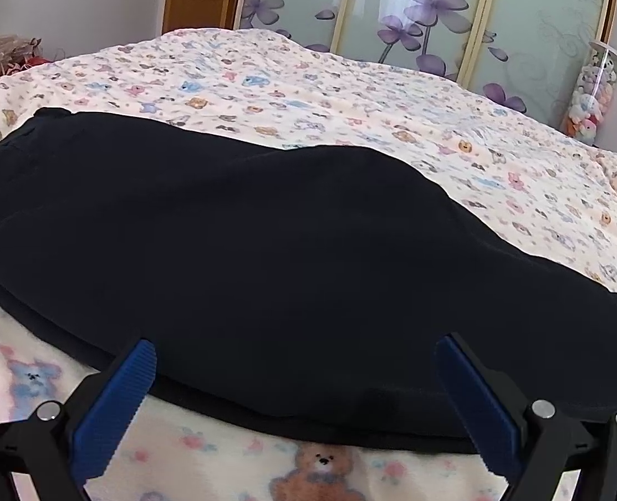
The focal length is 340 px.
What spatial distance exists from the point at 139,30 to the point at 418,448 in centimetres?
343.7

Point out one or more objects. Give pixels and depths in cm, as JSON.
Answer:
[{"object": "fleece blanket", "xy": [326, 486], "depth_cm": 10.3}, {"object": "bed", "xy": [326, 82], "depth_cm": 69.8}]

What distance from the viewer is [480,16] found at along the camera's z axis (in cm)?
152.0

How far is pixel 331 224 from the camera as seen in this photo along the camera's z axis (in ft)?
0.719

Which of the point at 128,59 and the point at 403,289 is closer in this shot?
the point at 403,289

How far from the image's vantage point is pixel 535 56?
60.43 inches

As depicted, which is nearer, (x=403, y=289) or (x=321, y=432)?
(x=321, y=432)

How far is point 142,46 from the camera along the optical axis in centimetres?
60.5

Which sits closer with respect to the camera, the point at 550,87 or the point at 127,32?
the point at 550,87

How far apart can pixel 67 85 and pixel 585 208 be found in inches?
33.95

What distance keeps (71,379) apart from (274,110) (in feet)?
1.397

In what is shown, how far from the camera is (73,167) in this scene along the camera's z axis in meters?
0.206

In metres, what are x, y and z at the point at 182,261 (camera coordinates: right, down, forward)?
(-0.066, 0.006, 0.171)

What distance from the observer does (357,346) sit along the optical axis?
0.515 feet

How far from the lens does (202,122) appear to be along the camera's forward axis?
1.251 ft

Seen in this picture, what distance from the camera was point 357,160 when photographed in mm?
272

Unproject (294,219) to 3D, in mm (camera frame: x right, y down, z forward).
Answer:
(-9, -19, 215)

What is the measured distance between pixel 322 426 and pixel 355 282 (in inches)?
3.34
